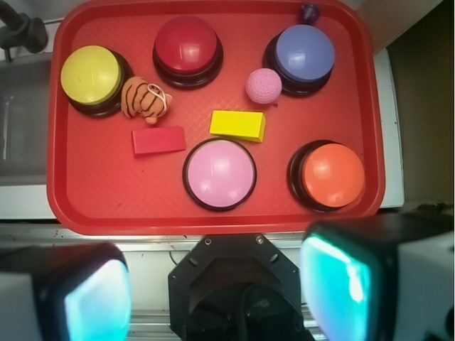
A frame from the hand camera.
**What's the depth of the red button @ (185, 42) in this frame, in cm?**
Its depth is about 27.1 centimeters.

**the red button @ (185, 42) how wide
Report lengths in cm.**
It measures about 7.3 centimeters.

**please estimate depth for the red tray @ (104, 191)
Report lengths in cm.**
29.5 centimeters, roughly.

